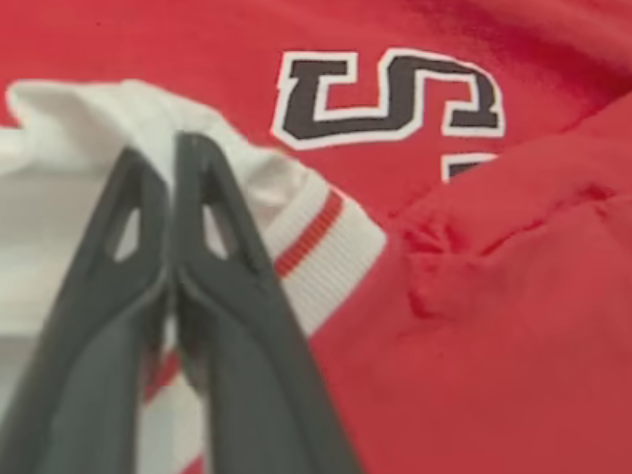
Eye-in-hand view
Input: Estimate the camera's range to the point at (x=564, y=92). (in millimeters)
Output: About 209 millimeters.
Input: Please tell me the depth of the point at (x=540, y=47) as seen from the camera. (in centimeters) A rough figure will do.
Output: About 20 centimeters.
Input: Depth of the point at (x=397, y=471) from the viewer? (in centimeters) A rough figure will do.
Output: About 14 centimeters.
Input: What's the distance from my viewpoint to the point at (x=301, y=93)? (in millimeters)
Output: About 158 millimeters.
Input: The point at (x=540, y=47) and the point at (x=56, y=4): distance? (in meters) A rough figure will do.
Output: About 0.12 meters.
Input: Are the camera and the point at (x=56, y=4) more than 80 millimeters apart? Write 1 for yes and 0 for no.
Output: 1
